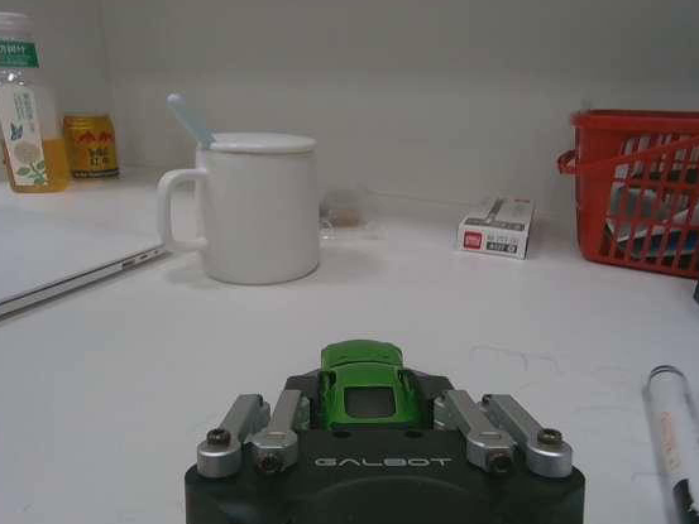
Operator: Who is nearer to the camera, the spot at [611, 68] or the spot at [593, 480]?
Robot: the spot at [593, 480]
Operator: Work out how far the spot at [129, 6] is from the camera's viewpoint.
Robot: 74.5 centimeters
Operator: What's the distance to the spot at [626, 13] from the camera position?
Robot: 48.2 centimeters
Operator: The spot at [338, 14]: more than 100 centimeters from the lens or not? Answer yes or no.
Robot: no
